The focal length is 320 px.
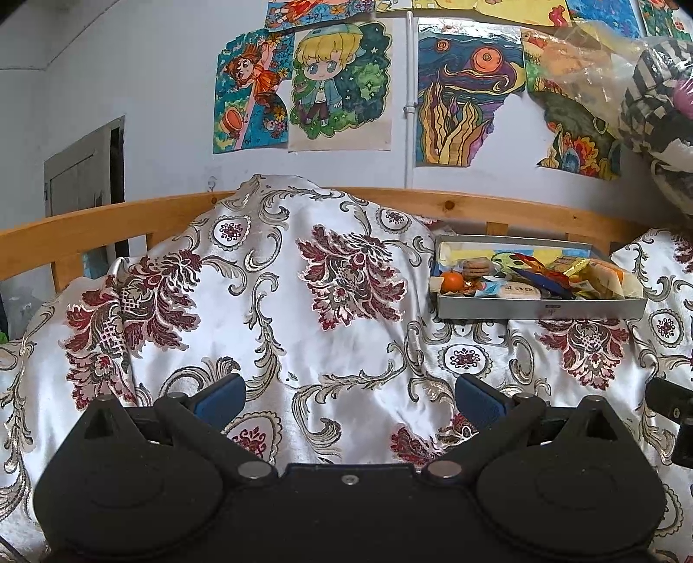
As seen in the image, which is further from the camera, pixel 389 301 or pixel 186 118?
pixel 186 118

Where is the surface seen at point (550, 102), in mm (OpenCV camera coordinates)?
(467, -457, 549)

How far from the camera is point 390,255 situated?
1.549ft

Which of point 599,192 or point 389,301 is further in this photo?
point 599,192

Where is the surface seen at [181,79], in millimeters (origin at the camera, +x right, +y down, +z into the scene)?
(-552, -713, 769)

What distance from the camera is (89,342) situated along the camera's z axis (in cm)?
21.7

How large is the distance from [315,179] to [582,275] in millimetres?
630

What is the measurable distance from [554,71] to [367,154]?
0.52 m

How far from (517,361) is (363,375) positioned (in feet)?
0.61

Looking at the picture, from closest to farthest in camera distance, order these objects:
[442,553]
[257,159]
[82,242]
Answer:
[442,553] < [82,242] < [257,159]

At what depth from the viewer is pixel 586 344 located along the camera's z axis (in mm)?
349

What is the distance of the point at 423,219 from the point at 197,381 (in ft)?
1.72

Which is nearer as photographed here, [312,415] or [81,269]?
[312,415]

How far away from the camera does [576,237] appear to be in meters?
0.57

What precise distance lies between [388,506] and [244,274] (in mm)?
397

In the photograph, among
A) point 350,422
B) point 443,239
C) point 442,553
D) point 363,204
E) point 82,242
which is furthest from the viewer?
point 443,239

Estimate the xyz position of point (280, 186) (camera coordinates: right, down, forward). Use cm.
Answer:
(-11.8, -18.7, 51.7)

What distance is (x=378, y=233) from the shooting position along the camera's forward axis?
52.6 centimetres

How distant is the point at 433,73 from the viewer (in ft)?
2.00

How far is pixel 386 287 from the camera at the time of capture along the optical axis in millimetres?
443

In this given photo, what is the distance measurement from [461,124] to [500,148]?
0.339ft

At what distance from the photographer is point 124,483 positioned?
1.77 inches

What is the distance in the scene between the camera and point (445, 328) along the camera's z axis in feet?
1.47
